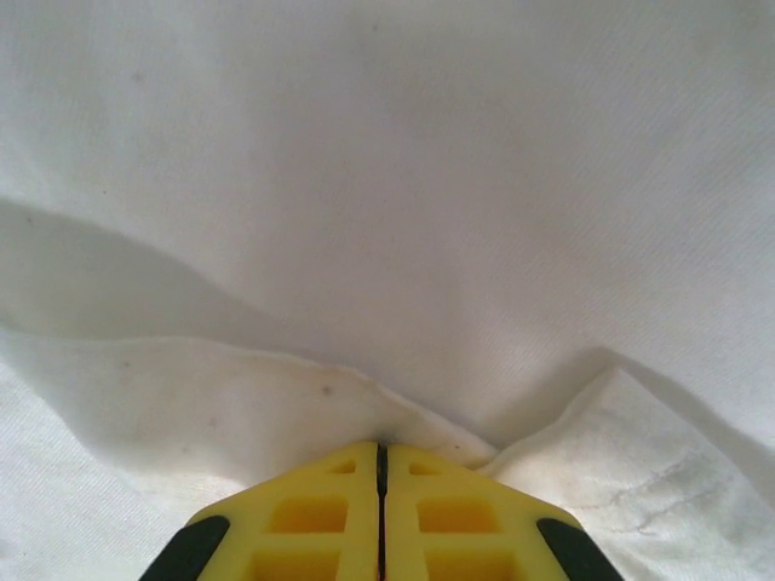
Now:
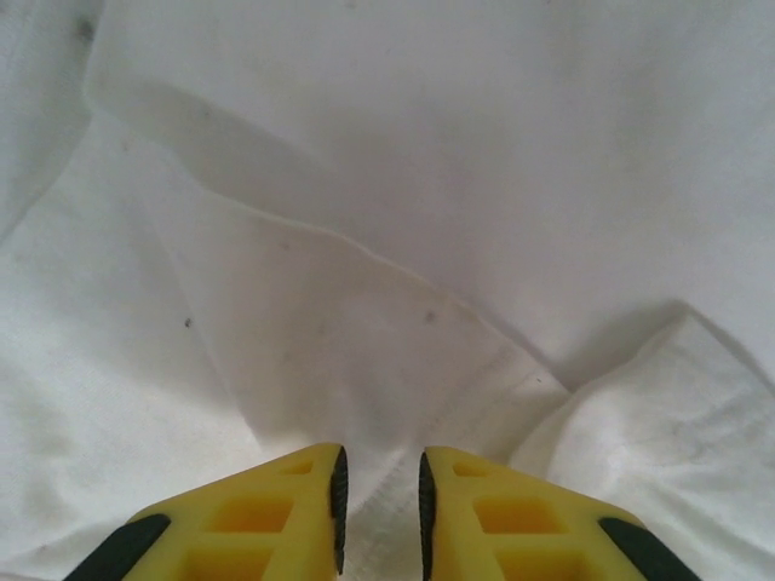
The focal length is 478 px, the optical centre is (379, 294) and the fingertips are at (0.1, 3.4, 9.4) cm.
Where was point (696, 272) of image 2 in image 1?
[622, 320]
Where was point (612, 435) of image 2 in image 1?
[550, 496]
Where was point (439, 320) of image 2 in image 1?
[337, 393]
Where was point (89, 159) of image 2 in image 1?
out of view
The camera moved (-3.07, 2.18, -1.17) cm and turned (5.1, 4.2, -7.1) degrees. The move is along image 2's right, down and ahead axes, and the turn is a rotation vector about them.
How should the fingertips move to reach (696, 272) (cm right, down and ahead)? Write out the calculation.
In image 1: (622, 320)
Lens distortion: small
Corrected for the turn = (622, 320) rotated by (-5.1, -4.2, 7.1) degrees = (574, 389)
Shift in x = 574 − 696 = -122 px
Pixels from centre = 574 − 379 = 195 px
Depth = (focal length × move right − pixels from centre × move ahead) / shift = (478 × (-3.07) − 195 × (-1.17)) / (-122) = (-1467.46 − (-228.15)) / (-122) = -1239.31 / (-122) = 10.2 cm
Right of the camera = (x − centre x) × depth / focal length = (696 − 379) × 10.2 / 478 = 6.8 cm
Down from the camera = (y − centre y) × depth / focal length = (272 − 294) × 10.2 / 478 = -0.5 cm
From the fingertips = (right, down, depth) − fingertips = (6.8, -0.5, 10.2) − (0.1, 3.4, 9.4) = (6.7, -3.9, 0.8) cm
Between the fingers? no
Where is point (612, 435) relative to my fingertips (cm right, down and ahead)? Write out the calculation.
In image 1: (550, 496)
Lens distortion: small
Corrected for the turn = (550, 496) rotated by (-5.1, -4.2, 7.1) degrees = (489, 561)
Shift in y = 561 − 435 = 126 px
Pixels from centre = 561 − 294 = 267 px
Depth = (focal length × move down − pixels from centre × move ahead) / shift = (478 × 2.18 − 267 × (-1.17)) / 126 = (1042.04 − (-312.39)) / 126 = 1354.43 / 126 = 10.7 cm
Right of the camera = (x − centre x) × depth / focal length = (612 − 379) × 10.7 / 478 = 5.2 cm
Down from the camera = (y − centre y) × depth / focal length = (435 − 294) × 10.7 / 478 = 3.2 cm
From the fingertips = (right, down, depth) − fingertips = (5.2, 3.2, 10.7) − (0.1, 3.4, 9.4) = (5.1, -0.2, 1.3) cm
Between the fingers? no
